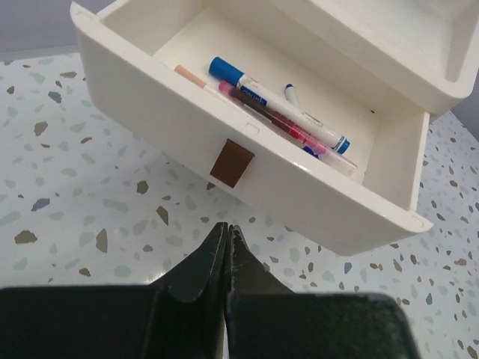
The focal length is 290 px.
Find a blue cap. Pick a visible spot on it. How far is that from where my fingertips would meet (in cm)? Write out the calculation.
Where the fingertips would meet: pixel (228, 230), depth ≈ 14.8 cm
Blue cap: pixel (221, 70), depth ≈ 26.3 cm
Forward = object depth - fingertip depth = 26.3 - 14.8 = 11.5 cm
Right of the fingertips ≈ -1.2 cm
Down from the fingertips ≈ -12.5 cm
Total distance = √(forward² + right² + down²) = √(11.5² + (-1.2)² + (-12.5)²) = 17.0 cm
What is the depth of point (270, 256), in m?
0.386
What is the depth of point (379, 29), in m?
0.267
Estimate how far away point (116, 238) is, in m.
0.333
